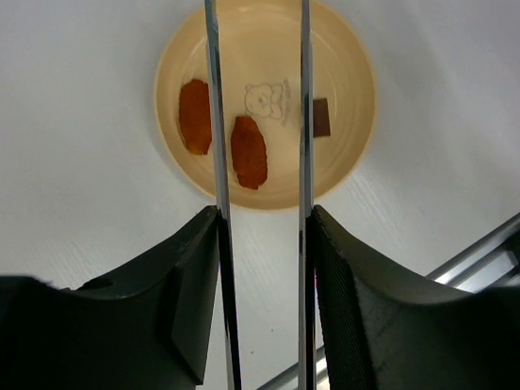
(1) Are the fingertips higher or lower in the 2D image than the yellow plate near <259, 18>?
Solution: lower
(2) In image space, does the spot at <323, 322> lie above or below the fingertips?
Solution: below
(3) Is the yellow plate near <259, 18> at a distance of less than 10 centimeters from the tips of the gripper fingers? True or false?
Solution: false
